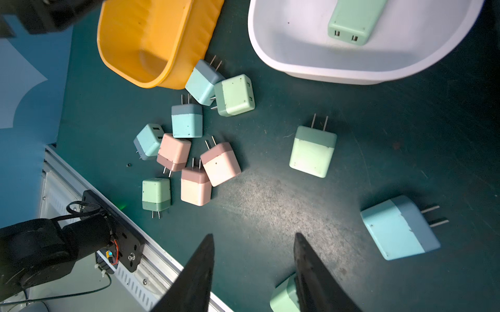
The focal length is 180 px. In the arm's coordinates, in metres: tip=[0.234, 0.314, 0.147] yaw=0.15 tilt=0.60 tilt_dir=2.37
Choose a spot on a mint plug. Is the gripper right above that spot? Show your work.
Mint plug: at (284, 296)
Where the gripper would land: (296, 193)
Error right in the picture ≈ -0.010 m
Error up in the picture ≈ -0.109 m
Picture right, in the arm's axes = (cos(yaw), sin(yaw)) = (cos(0.15), sin(0.15)) = (0.989, 0.149)
Picture up, in the arm's axes = (-sin(yaw), cos(yaw)) = (-0.149, 0.989)
Move = error right · picture right + error up · picture up = -0.010 · (0.989, 0.149) + (-0.109) · (-0.149, 0.989) = (0.006, -0.109) m
Target = tip + move = (0.234, 0.314) + (0.006, -0.109) = (0.240, 0.205) m
Length of the move = √(0.006² + (-0.109)²) = 0.109 m
Lined up (within 0.02 m)? 0.109 ≥ 0.02, so no
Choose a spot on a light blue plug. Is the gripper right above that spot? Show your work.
Light blue plug: at (400, 229)
Where the gripper would land: (296, 193)
Error right in the picture ≈ 0.096 m
Error up in the picture ≈ -0.016 m
Picture right, in the arm's axes = (cos(yaw), sin(yaw)) = (cos(0.15), sin(0.15)) = (0.989, 0.149)
Picture up, in the arm's axes = (-sin(yaw), cos(yaw)) = (-0.149, 0.989)
Move = error right · picture right + error up · picture up = 0.096 · (0.989, 0.149) + (-0.016) · (-0.149, 0.989) = (0.097, -0.002) m
Target = tip + move = (0.234, 0.314) + (0.097, -0.002) = (0.331, 0.312) m
Length of the move = √(0.097² + (-0.002)²) = 0.097 m
Lined up (within 0.02 m)? 0.097 ≥ 0.02, so no
